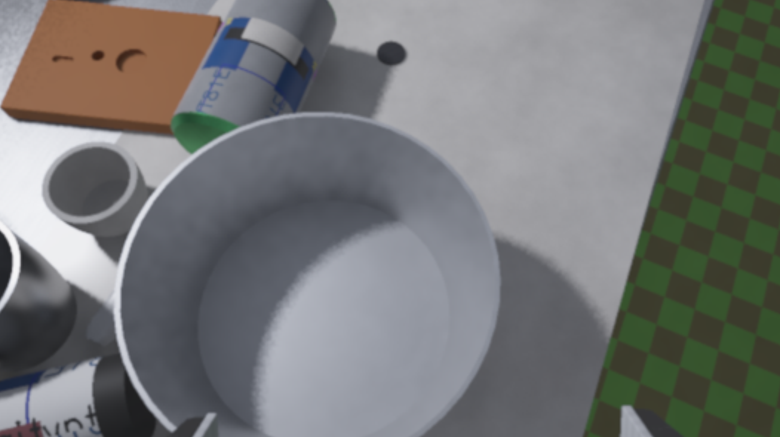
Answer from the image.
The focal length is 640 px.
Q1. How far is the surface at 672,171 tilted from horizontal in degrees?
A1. 0°

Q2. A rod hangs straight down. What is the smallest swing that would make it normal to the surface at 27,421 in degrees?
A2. 13°

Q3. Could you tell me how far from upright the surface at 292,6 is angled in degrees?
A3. 63°

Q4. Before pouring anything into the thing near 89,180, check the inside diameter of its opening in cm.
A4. 5cm

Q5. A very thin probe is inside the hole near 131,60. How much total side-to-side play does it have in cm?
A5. 2cm

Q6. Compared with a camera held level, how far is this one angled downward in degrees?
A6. 66°

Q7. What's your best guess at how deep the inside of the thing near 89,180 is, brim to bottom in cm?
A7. 3cm

